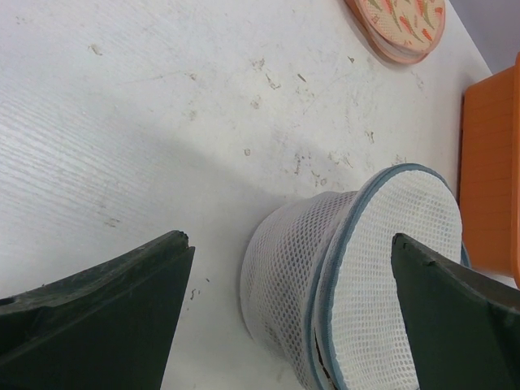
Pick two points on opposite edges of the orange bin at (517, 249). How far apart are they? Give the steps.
Physical span ≈ 32.0 cm
Opposite edges: (512, 67), (514, 277)
Span in pixels = √((514 - 512)² + (277 - 67)²) = 210 px
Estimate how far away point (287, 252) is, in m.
0.230
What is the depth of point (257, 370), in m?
0.316
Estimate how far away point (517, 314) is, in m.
0.065
